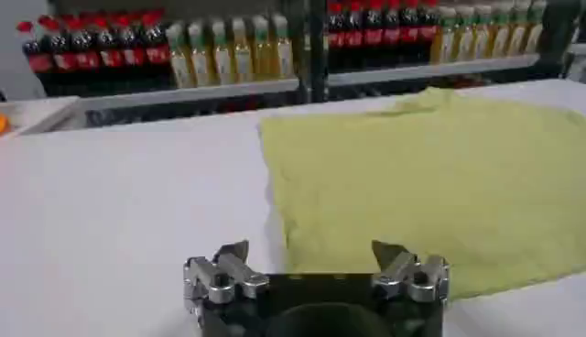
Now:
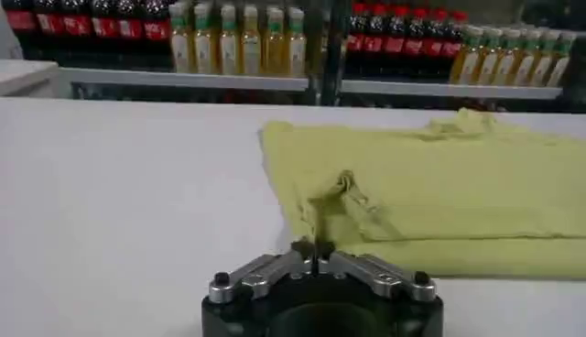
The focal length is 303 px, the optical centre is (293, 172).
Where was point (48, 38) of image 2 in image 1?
[65, 75]
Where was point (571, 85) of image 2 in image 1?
[547, 50]
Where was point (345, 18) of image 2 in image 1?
[325, 18]
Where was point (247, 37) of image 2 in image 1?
[238, 48]
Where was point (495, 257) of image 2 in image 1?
[431, 200]
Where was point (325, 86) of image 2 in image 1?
[314, 82]
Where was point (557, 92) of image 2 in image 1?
[535, 59]
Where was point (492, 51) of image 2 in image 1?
[467, 29]
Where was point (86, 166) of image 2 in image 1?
[129, 175]
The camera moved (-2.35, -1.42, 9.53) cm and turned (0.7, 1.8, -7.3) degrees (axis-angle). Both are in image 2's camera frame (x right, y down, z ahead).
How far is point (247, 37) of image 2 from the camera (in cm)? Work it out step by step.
Match in image 1: (238, 48)
Lens distortion: small
Corrected for the turn = (238, 48) rotated by (-0.7, -1.8, 7.3) degrees = (244, 45)
Parallax in y = 45 - 37 = 8 px, too small to triangulate
Estimated depth: about 94.8 cm
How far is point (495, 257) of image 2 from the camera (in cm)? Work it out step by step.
Match in image 1: (431, 200)
Lens distortion: small
Corrected for the turn = (431, 200) rotated by (-0.7, -1.8, 7.3) degrees = (415, 220)
Parallax in x = 415 - 495 = -80 px
Pixels from centre = 415 - 293 = 122 px
Depth = (focal length * move right - pixels from centre * move ahead) / parallax = (303 * (-2.35) - 122 * 9.53) / (-80) = (-712.05 - 1162.66) / (-80) = -1874.71 / (-80) = 23.4 cm
